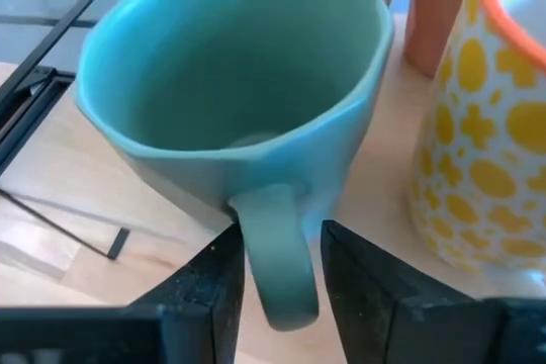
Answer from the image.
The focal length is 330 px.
Q1. Suppose the light blue mug at x=229, y=85 is dragged straight away from the yellow-patterned mug at x=493, y=191. Which way does it move in the camera's view, left or right?
A1. Left

Q2. Going by the picture, should the yellow-patterned mug at x=493, y=191 be shifted right or left to make it less off-centre?
A2. Left

Q3. Would it be accurate to say the yellow-patterned mug at x=493, y=191 is farther from the camera than the light blue mug at x=229, y=85?
A3. No

